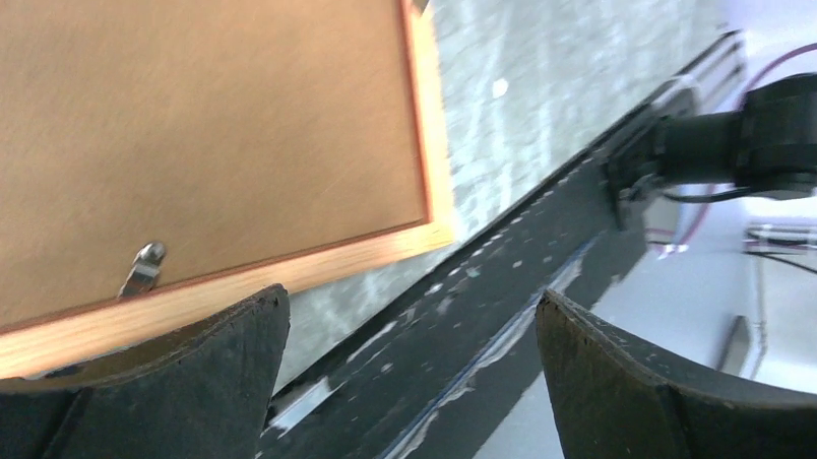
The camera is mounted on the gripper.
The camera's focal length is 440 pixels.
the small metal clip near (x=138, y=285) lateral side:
Left
